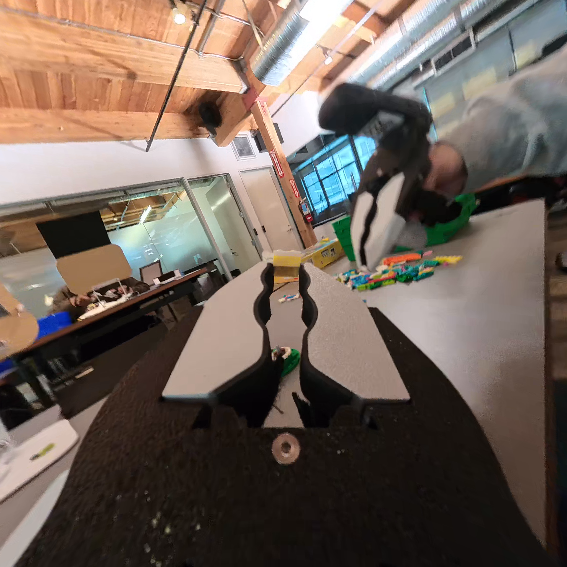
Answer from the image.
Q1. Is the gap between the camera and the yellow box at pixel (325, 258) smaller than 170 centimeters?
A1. yes

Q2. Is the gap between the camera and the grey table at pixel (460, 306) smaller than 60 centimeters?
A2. yes

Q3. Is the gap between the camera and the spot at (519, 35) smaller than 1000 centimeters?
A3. yes

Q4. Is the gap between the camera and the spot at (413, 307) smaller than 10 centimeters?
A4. no

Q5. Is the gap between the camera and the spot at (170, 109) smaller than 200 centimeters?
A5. no

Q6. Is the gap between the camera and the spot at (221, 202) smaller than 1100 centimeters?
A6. yes

